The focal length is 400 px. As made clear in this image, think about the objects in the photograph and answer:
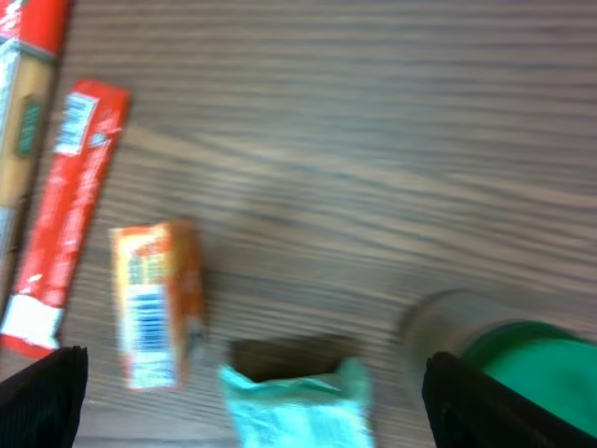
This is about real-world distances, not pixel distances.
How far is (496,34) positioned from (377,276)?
14.4 centimetres

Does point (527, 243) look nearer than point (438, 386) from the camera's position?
No

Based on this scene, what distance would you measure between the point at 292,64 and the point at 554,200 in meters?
0.158

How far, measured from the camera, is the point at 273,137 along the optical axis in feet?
0.721

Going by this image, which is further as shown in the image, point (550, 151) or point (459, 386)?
point (550, 151)

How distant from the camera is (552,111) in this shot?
22.7cm

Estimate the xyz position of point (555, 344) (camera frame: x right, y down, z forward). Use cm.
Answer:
(8.6, 4.0, 14.4)

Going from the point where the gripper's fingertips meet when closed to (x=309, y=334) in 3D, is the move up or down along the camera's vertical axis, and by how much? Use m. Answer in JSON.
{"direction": "down", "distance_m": 0.026}

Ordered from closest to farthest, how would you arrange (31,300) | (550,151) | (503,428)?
(503,428), (31,300), (550,151)

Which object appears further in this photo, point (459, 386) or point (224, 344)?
point (224, 344)

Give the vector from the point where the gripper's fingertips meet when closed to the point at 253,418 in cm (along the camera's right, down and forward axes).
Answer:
(-1.3, 6.2, 10.5)

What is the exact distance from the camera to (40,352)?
211mm

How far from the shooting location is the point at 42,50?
0.194 meters

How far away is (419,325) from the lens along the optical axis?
22.0 cm

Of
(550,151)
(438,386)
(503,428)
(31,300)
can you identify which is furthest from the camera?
(550,151)

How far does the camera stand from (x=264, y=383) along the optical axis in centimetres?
20.4

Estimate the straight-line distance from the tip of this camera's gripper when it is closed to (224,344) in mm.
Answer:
135

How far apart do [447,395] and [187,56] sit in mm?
204

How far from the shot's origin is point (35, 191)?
21.2cm

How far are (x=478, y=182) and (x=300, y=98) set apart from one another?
4.16 inches

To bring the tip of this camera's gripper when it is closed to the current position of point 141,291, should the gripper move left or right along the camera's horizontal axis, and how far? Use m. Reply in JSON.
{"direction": "left", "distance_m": 0.058}

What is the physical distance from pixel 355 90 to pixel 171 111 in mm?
101

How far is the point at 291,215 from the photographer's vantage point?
0.727ft

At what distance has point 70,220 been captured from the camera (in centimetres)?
20.5

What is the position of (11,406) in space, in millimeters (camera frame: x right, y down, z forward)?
(-49, 31, 63)

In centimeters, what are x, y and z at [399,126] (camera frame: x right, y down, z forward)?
(5.4, -5.3, 22.3)

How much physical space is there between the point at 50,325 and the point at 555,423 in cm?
22.7
